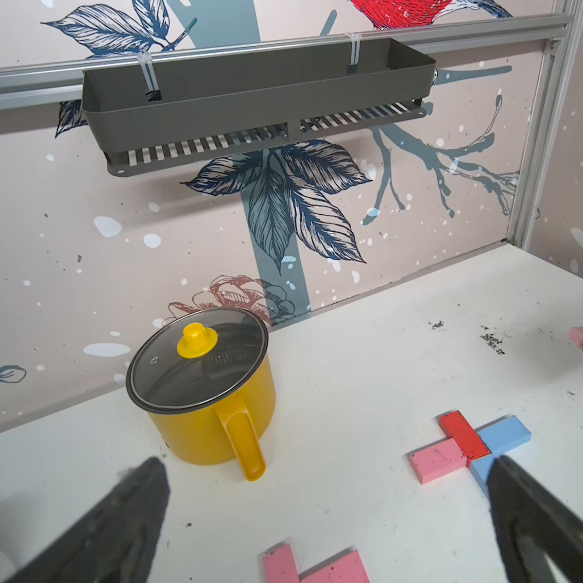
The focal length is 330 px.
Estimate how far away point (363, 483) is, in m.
0.39
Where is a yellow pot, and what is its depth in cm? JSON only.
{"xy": [198, 377], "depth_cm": 37.4}
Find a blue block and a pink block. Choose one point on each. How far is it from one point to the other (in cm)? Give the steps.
Blue block: pixel (506, 434), depth ≈ 40.4 cm
Pink block: pixel (441, 458), depth ≈ 38.8 cm
Difference in the image plane ≈ 8.8 cm
Depth difference = 40.4 - 38.8 = 1.6 cm
Total distance = √(difference in the image plane² + depth difference²) = √(8.8² + 1.6²) = 8.9 cm
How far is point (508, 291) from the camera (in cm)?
65.3
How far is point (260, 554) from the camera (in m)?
0.34
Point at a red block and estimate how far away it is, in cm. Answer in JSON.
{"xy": [454, 426], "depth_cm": 42.0}
